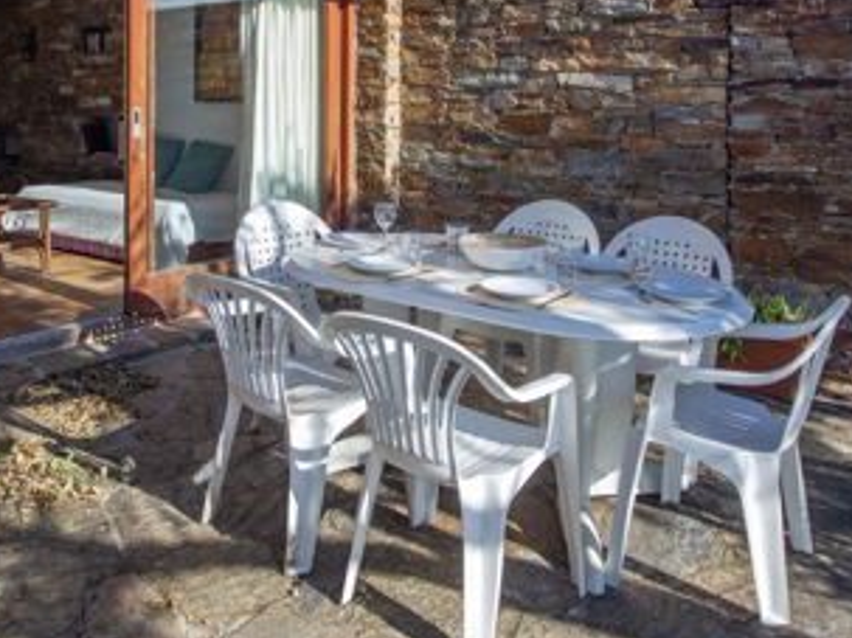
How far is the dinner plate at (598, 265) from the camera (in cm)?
310.5
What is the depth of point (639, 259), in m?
3.795
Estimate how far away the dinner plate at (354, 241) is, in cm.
355.8
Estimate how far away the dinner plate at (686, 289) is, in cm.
282.5
